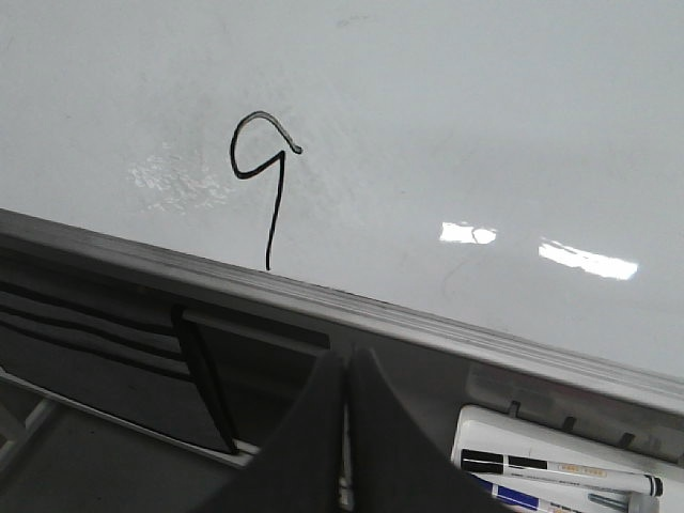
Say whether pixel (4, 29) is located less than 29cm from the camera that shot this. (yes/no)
No
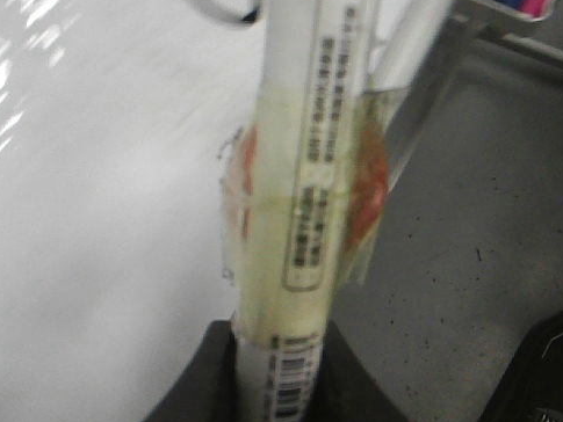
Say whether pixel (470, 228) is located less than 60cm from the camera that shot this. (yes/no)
No
